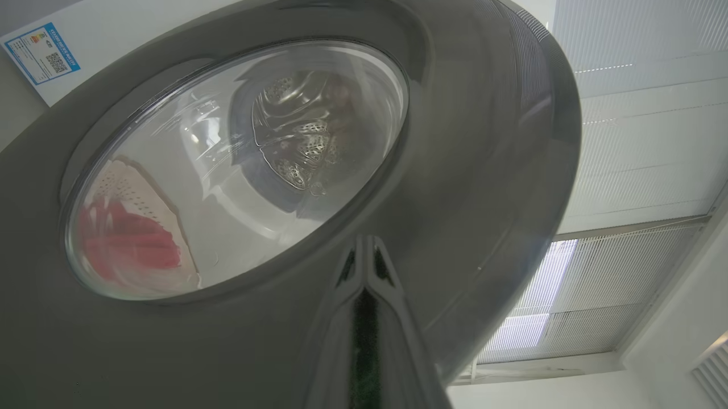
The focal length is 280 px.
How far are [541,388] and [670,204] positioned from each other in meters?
1.54

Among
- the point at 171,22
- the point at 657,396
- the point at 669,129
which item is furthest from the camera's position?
the point at 657,396

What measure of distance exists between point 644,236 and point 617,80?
1.03 meters

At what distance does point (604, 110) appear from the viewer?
4.176 feet

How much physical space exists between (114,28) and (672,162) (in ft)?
7.18

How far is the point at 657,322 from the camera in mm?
1817

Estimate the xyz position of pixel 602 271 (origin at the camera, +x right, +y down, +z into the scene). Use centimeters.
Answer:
(158.3, 49.3, 177.9)

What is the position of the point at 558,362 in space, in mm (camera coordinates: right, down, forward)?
(1577, 1329, 2162)

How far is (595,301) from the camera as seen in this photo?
6.255ft

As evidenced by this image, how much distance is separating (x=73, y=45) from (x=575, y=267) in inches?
94.72

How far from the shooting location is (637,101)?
123.3cm

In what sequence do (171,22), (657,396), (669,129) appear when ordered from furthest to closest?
(657,396), (669,129), (171,22)

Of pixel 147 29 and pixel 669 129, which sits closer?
pixel 147 29

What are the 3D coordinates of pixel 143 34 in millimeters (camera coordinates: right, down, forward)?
(-302, -224, 373)

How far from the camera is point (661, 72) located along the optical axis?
115.7 centimetres

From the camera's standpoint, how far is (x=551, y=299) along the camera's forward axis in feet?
6.37

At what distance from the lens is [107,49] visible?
1.263 ft

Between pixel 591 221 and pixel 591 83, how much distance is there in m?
0.85

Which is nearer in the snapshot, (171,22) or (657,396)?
(171,22)

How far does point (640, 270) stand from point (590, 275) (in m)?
0.30

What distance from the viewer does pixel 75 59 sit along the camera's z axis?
1.294 feet

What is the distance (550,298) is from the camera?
1.94m
